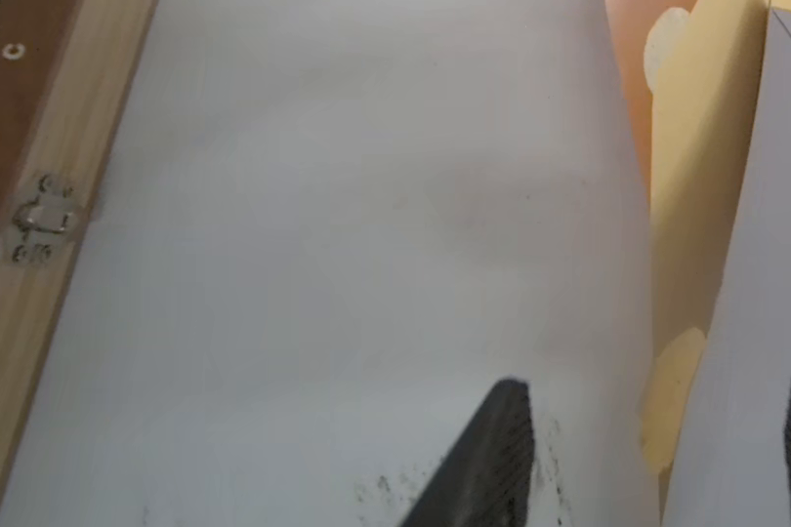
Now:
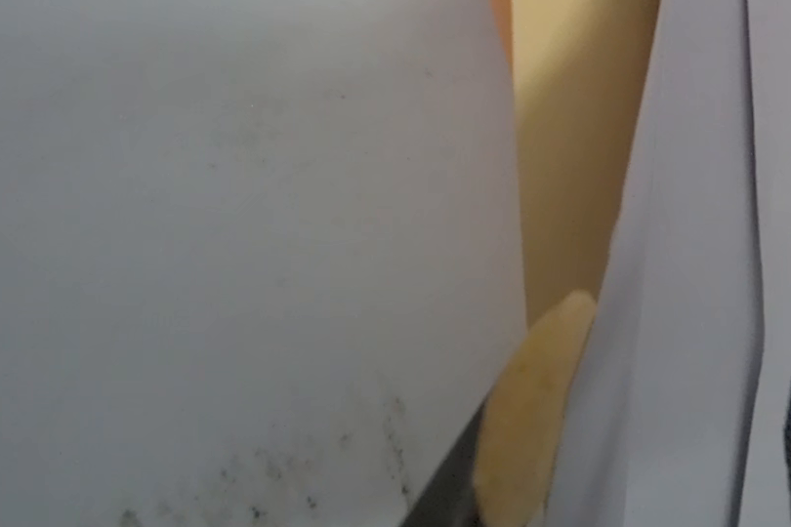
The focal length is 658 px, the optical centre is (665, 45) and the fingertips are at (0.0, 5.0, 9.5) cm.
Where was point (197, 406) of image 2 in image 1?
[428, 417]
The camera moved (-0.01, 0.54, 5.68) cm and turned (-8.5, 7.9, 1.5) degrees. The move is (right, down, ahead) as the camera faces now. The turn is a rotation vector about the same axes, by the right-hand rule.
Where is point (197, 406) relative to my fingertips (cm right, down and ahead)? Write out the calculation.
In image 1: (428, 417)
Lens distortion: small
Without the rotation = (428, 417) rotated by (8.5, -7.9, -1.5) degrees = (350, 321)
Disparity in x = 350 - 197 = 153 px
Pixels from centre = 350 - 665 = -315 px
Depth = (focal length × move right - pixels from centre × move ahead) / disparity = (658 × (-0.01) - (-315) × 5.68) / 153 = (-6.58 - (-1789.2)) / 153 = 1782.62 / 153 = 11.7 cm
Right of the camera ≈ -8.4 cm
Down from the camera ≈ 6.1 cm
From the fingertips = (right, down, depth) - fingertips = (-8.4, 6.1, 11.7) - (0.0, 5.0, 9.5) = (-8.4, 1.1, 2.2) cm
Would the fingertips close on that exact spot? no
